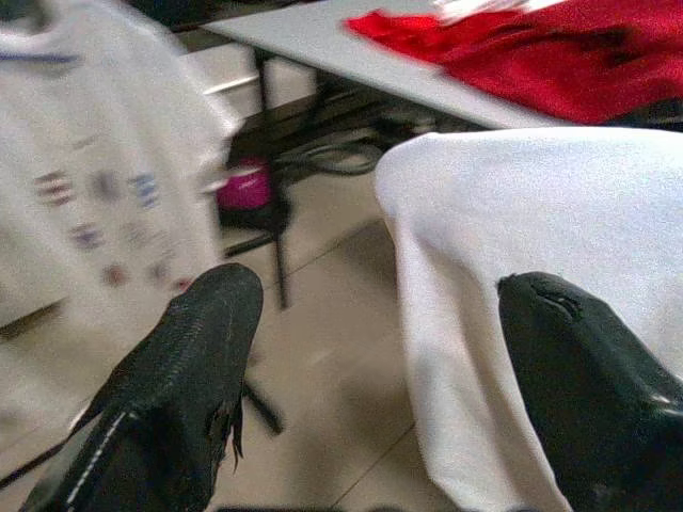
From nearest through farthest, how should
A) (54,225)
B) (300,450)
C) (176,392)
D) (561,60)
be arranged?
1. (176,392)
2. (561,60)
3. (54,225)
4. (300,450)

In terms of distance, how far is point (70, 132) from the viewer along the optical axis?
524 mm

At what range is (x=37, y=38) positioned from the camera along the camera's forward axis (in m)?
0.461

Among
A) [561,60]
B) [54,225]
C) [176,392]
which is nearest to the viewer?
[176,392]

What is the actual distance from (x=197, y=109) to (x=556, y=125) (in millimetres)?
393

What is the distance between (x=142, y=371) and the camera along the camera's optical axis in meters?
0.062

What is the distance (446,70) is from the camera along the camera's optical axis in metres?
0.509

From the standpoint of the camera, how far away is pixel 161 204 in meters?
0.581

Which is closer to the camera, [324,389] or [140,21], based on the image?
[140,21]

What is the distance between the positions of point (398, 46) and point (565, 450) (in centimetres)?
60.4

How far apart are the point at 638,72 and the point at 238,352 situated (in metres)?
0.444

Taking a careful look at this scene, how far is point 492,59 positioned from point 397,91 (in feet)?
0.350

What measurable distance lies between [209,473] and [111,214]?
0.606 m

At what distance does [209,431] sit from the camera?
0.071 metres

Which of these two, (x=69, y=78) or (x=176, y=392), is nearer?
(x=176, y=392)

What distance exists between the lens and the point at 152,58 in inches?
18.43

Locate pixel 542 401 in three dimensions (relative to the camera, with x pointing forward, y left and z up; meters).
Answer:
(0.083, -0.037, -0.027)

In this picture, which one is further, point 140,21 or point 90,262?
point 90,262

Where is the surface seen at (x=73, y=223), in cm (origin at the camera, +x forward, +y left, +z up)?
(60.3, 38.1, 4.7)

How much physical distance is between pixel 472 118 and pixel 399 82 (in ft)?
0.357

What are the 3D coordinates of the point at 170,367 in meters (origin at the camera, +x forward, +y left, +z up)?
(0.062, 0.025, -0.016)

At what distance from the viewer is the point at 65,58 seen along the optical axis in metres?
0.470

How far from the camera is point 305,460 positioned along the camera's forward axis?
0.826 m
